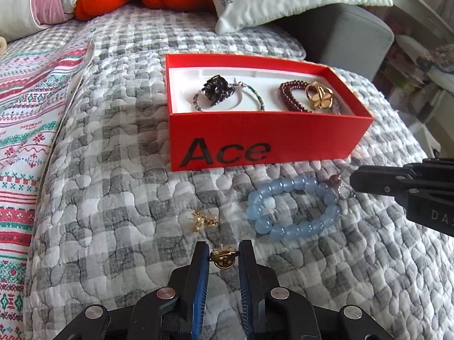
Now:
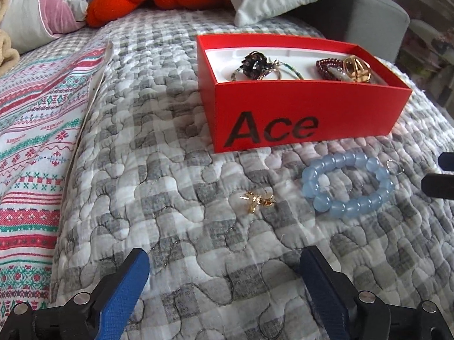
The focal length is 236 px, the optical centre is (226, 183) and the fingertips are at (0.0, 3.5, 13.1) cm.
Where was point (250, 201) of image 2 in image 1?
[195, 221]
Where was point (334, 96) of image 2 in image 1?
[287, 126]
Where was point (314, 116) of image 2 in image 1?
[266, 143]
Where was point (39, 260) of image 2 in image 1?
[16, 256]
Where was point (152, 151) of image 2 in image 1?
[116, 165]
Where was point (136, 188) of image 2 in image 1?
[100, 200]
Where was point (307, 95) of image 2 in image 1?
[259, 125]
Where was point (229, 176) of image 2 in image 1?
[181, 195]
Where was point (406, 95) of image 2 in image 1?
[366, 123]
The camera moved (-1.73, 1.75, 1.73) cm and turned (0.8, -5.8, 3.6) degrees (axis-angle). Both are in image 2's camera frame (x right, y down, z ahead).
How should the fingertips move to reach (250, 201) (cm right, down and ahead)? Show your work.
Same point in image 1: (195, 221)
Lens distortion: small
With the camera's turn undone = (195, 221) rotated by (-0.8, 5.8, -3.6) degrees = (222, 225)
Parallax in x = 222 − 250 = -28 px
Pixels from centre = 222 − 226 = -4 px
Depth = (focal length × move right − pixels from centre × move ahead) ÷ parallax = (236 × (-1.73) − (-4) × 1.73) ÷ (-28) = (-408.28 − (-6.92)) ÷ (-28) = -401.36 ÷ (-28) = 14.3 cm
Right of the camera = (x − centre x) × depth ÷ focal length = (250 − 226) × 14.3 ÷ 236 = 1.5 cm
Down from the camera = (y − centre y) × depth ÷ focal length = (201 − 183) × 14.3 ÷ 236 = 1.1 cm
From the fingertips = (right, down, depth) − fingertips = (1.5, 1.1, 14.3) − (0.0, 3.5, 13.1) = (1.5, -2.4, 1.2) cm
Between the fingers? no
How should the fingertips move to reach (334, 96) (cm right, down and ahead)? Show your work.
Same point in image 1: (287, 126)
Lens distortion: too large to triangulate
Depth by eye ≈ 14.6 cm
Right of the camera ≈ 7.6 cm
Down from the camera ≈ -6.2 cm
From the fingertips = (right, down, depth) − fingertips = (7.6, -6.2, 14.6) − (0.0, 3.5, 13.1) = (7.6, -9.7, 1.5) cm
Between the fingers? no
